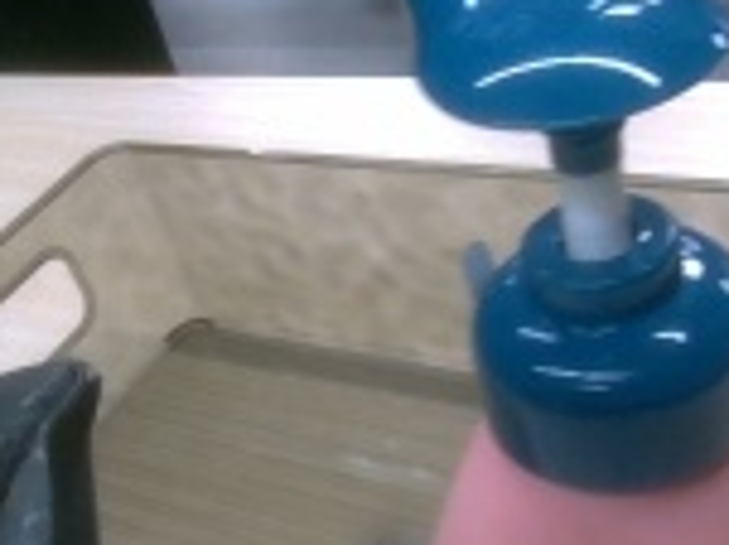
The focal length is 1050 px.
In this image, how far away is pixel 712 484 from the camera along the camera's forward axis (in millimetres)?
134

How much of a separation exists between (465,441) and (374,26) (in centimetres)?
209.7

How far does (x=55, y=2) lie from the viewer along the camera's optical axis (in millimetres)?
1522

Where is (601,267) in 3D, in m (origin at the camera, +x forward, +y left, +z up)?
(0.128, -0.029, 0.000)

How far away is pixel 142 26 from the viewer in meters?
1.568

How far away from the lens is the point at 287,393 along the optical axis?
34.7cm

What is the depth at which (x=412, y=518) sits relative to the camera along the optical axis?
0.292 meters

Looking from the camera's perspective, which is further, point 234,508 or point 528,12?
point 234,508

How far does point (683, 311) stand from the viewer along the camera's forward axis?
12.8 centimetres

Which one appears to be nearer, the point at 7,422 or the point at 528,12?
the point at 7,422

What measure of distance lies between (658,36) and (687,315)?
35 millimetres

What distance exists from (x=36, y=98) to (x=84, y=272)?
30.0cm

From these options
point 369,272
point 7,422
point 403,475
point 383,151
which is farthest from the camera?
point 383,151

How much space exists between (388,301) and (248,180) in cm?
5.8

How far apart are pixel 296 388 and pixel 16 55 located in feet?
4.480

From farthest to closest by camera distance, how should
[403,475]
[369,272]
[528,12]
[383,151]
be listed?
[383,151], [369,272], [403,475], [528,12]

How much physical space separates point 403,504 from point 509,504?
0.155 metres

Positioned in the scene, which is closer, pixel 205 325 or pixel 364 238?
pixel 364 238

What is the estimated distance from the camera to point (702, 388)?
12.7 cm

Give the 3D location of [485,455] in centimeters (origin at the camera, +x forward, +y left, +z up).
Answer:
(15.2, -1.8, -2.7)

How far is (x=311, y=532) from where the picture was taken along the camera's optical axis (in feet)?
0.971

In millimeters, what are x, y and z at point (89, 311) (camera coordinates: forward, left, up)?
(352, 92, -13)

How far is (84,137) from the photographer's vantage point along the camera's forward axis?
0.556 metres
